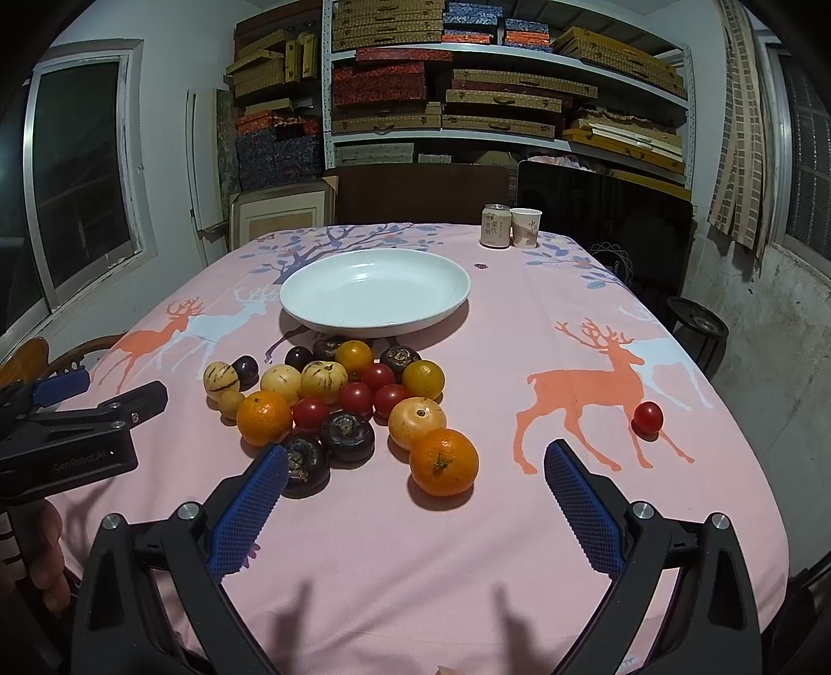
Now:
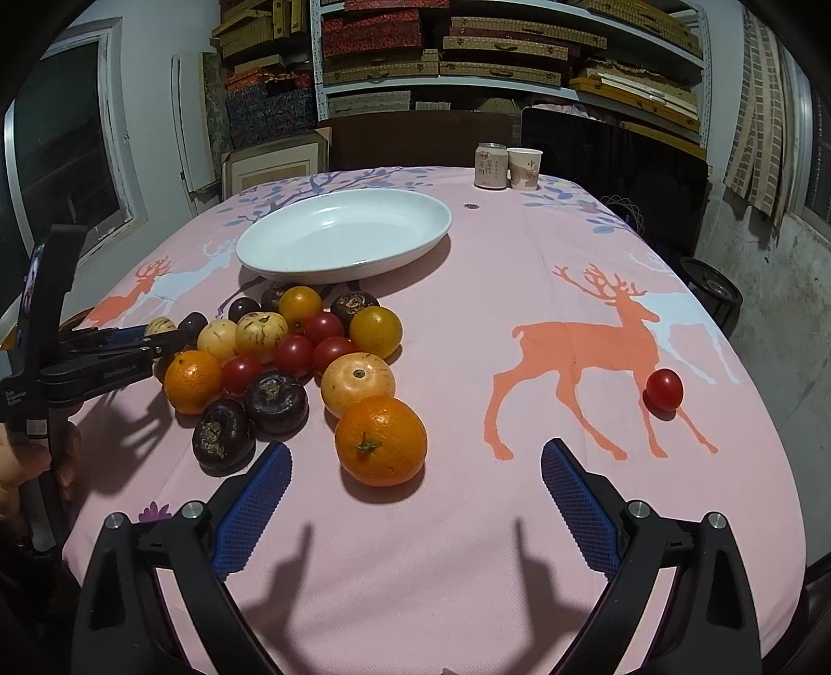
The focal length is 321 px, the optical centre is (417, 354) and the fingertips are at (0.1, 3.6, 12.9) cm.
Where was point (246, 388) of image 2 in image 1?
[321, 425]
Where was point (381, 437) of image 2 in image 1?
[451, 456]
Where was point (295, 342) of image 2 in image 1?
[357, 388]
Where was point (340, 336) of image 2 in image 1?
[395, 383]
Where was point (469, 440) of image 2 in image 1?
[502, 461]
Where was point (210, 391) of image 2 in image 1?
[284, 427]
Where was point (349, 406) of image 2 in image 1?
[417, 437]
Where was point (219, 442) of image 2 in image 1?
[302, 468]
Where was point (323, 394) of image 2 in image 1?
[392, 429]
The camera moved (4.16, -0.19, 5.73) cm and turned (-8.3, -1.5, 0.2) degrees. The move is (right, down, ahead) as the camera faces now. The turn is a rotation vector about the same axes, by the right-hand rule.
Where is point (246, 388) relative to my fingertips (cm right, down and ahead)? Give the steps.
Match in image 1: (321, 425)
Lens distortion: too large to triangulate
Estimated depth ~ 18.2 cm
Right of the camera ~ -10.8 cm
Down from the camera ~ 2.2 cm
From the fingertips = (right, down, depth) - fingertips = (-10.8, 2.2, 18.2) - (0.1, 3.6, 12.9) = (-10.9, -1.4, 5.3) cm
If I closed now, would that point be between the fingertips? no
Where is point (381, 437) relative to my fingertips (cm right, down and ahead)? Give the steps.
Match in image 1: (451, 456)
Lens distortion: small
With the camera's turn undone = (451, 456) rotated by (8.3, 1.5, -0.2) degrees = (458, 407)
Shift in x = 458 - 381 = 77 px
Pixels from centre = 458 - 417 = 41 px
Depth = (focal length * move right - pixels from centre * move ahead) / shift = (321 * 4.16 - 41 * 5.73) / 77 = (1335.36 - 234.93) / 77 = 1100.43 / 77 = 14.3 cm
Right of the camera = (x - centre x) * depth / focal length = (381 - 417) * 14.3 / 321 = -1.6 cm
Down from the camera = (y - centre y) * depth / focal length = (437 - 354) * 14.3 / 321 = 3.7 cm
From the fingertips = (right, down, depth) - fingertips = (-1.6, 3.7, 14.3) - (0.1, 3.6, 12.9) = (-1.7, 0.1, 1.4) cm
If I closed now, would that point be between the fingertips? maybe
